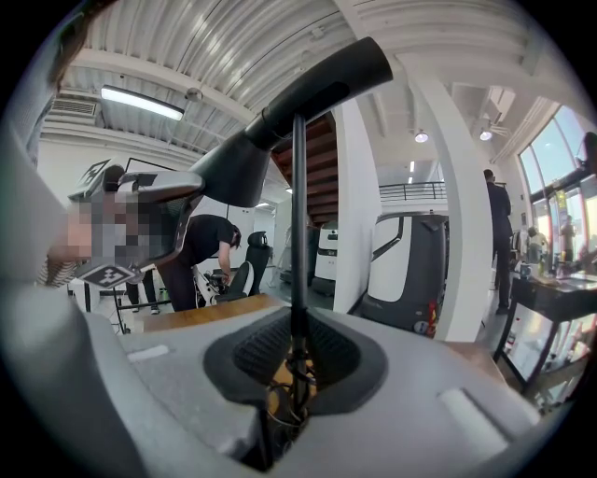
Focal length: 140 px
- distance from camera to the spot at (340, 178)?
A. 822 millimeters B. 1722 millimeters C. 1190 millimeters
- C
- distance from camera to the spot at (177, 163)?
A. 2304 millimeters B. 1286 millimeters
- A
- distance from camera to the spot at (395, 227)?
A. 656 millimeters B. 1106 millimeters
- B
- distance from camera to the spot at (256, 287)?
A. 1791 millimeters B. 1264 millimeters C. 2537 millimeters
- B
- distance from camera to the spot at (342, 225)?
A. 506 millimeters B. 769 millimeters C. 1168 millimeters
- C
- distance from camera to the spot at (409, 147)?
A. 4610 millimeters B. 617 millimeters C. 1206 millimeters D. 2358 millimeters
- A
